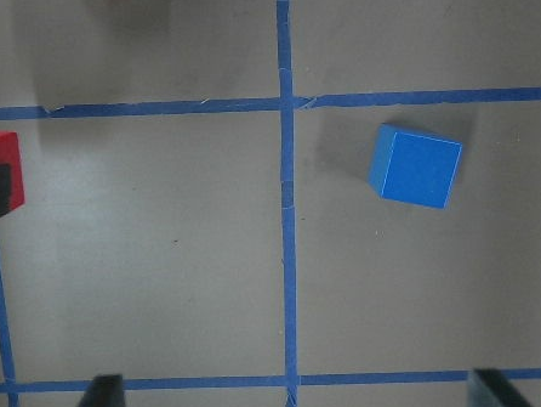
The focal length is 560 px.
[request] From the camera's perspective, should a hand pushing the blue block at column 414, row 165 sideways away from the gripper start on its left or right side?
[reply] left
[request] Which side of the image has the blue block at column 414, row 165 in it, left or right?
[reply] right
